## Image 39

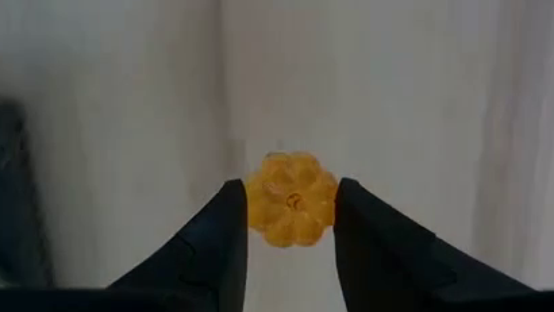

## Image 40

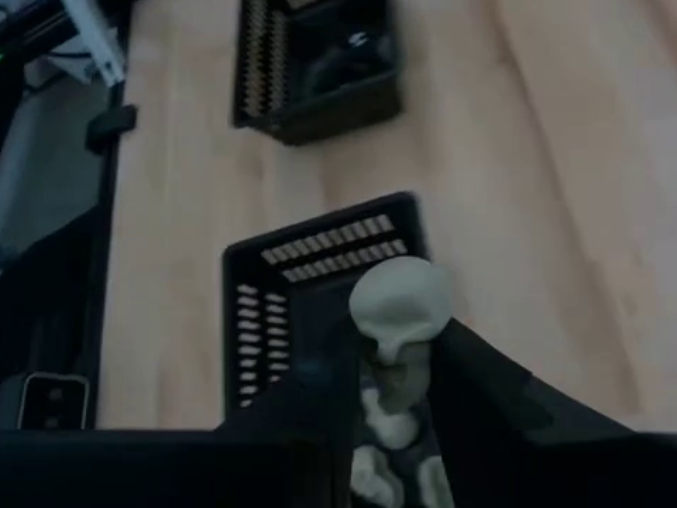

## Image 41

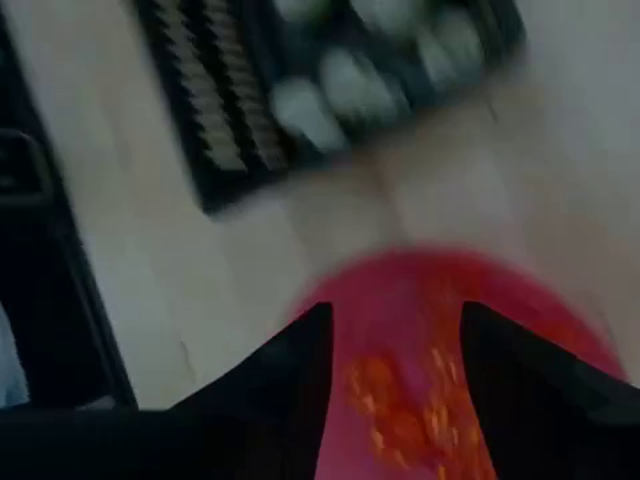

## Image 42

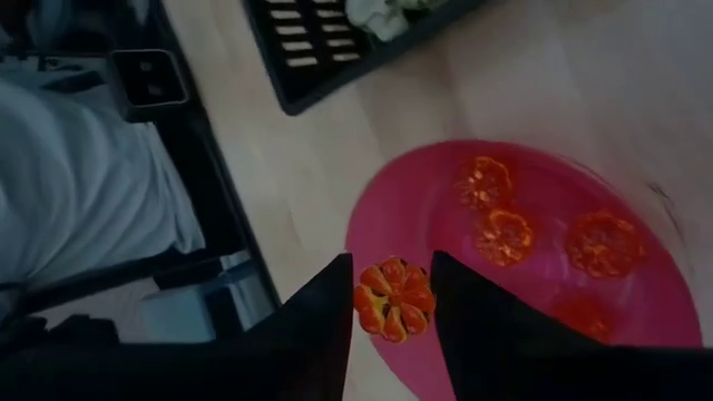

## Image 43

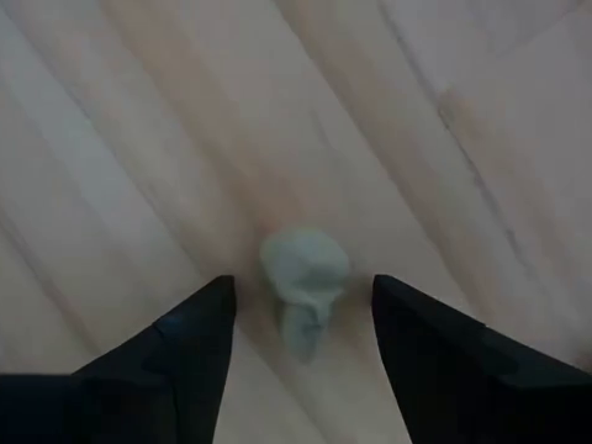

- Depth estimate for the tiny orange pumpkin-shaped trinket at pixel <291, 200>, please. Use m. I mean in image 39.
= 0.114
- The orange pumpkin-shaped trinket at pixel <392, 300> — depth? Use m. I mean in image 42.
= 0.107
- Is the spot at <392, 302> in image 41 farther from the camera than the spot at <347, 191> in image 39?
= yes
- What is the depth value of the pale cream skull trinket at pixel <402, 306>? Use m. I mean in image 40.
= 0.101
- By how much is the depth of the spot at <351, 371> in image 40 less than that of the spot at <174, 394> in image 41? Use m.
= 0.165
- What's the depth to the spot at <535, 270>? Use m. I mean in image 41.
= 0.149
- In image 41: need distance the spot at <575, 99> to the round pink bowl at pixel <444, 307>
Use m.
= 0.083
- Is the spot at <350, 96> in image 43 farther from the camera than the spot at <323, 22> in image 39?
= no
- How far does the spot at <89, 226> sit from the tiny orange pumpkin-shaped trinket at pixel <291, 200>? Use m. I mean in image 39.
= 0.119
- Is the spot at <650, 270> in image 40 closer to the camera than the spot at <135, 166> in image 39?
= no
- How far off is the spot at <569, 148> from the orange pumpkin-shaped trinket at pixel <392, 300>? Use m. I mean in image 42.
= 0.087
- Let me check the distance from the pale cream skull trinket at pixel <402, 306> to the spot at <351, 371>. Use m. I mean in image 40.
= 0.019
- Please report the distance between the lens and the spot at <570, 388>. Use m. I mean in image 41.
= 0.059
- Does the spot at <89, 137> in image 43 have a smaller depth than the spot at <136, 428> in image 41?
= no
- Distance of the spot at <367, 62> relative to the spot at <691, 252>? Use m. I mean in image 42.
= 0.125
